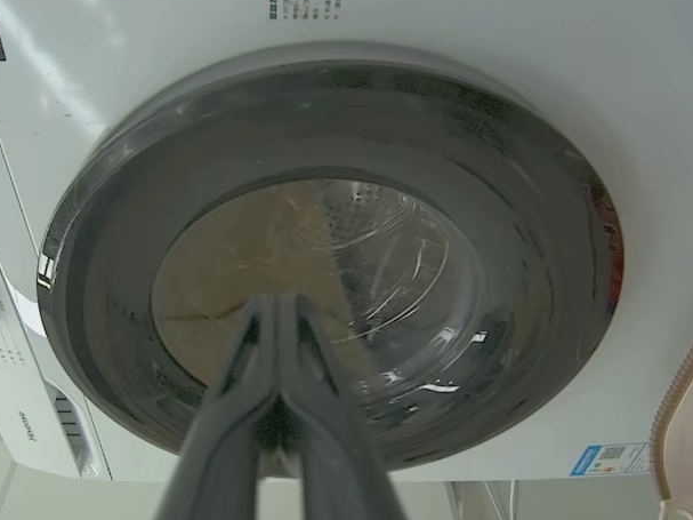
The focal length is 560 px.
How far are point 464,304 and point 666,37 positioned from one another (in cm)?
26.6

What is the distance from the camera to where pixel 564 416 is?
665 millimetres

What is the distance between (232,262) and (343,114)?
0.665ft

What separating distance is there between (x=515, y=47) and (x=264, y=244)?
0.825 feet

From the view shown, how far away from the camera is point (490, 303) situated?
1.703 feet

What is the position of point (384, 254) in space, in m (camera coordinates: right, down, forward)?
(0.033, -0.006, 0.551)

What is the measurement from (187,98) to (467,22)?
0.621 feet

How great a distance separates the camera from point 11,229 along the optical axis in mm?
443

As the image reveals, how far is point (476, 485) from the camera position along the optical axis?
1.485m

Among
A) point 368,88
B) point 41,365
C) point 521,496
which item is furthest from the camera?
point 521,496

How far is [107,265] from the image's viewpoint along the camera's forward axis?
427mm

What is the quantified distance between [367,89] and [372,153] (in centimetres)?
5.7

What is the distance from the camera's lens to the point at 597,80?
0.424 meters

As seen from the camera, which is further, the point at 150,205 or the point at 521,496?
the point at 521,496

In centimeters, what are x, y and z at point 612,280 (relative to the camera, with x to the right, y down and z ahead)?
(20.7, 1.6, 47.6)

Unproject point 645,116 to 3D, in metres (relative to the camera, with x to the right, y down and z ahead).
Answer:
(0.215, -0.105, 0.445)

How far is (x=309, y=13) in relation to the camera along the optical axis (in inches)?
14.49

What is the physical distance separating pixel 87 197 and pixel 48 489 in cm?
138.1

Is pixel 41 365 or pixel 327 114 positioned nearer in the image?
pixel 327 114

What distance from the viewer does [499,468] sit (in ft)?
2.367

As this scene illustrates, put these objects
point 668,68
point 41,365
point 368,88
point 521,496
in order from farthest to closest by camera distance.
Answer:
point 521,496 → point 41,365 → point 668,68 → point 368,88

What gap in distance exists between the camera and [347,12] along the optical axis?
1.219 ft

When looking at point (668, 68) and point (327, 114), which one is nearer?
point (327, 114)
